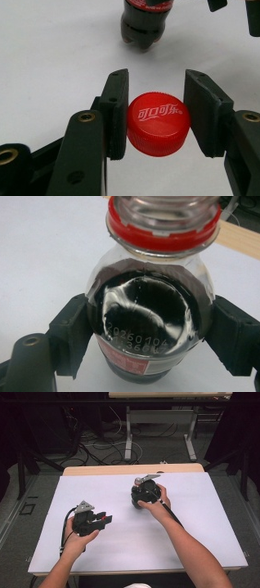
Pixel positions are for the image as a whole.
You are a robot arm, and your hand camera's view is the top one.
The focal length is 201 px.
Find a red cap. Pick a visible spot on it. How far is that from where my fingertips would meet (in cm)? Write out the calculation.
Where the fingertips would meet: at (160, 88), depth ≈ 11.2 cm
Red cap: at (157, 123), depth ≈ 9.1 cm
Forward = object depth − fingertip depth = 9.1 − 11.2 = -2.1 cm
Right of the fingertips ≈ -0.3 cm
Down from the fingertips ≈ 1.5 cm
Total distance = √(forward² + right² + down²) = √((-2.1)² + (-0.3)² + 1.5²) = 2.6 cm
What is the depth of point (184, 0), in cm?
42.2
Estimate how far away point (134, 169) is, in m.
0.202
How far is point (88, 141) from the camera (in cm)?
6.2
